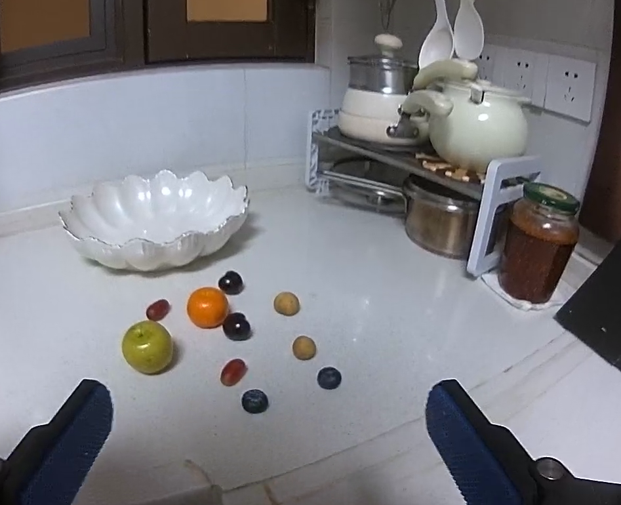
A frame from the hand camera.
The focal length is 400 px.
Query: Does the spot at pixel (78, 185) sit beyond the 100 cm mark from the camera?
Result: No
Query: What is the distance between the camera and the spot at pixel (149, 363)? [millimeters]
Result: 330 mm
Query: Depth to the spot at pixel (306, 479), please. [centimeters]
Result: 26.3 cm
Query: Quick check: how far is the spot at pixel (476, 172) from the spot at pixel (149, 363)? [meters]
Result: 0.489 m
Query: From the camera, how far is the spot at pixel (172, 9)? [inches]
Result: 24.7 in
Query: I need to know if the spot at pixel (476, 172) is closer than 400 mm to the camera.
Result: No
